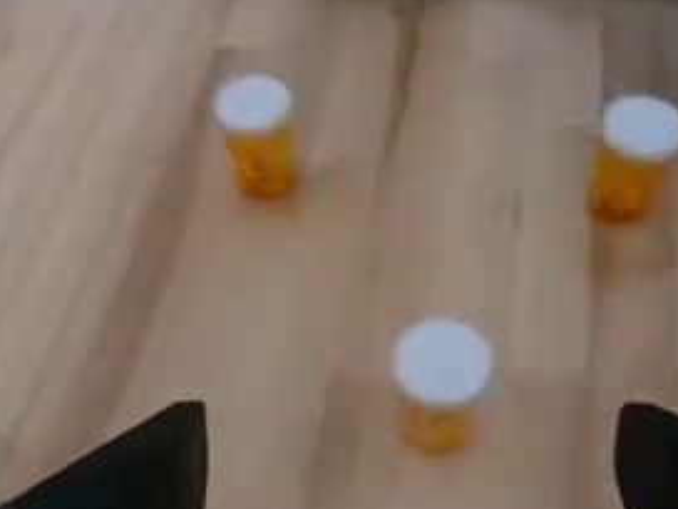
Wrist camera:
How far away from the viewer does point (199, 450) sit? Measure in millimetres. 101
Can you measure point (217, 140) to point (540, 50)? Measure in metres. 0.245
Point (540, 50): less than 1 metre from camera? yes
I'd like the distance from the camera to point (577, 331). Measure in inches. 17.7
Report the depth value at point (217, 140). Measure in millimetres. 557
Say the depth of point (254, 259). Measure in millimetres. 492
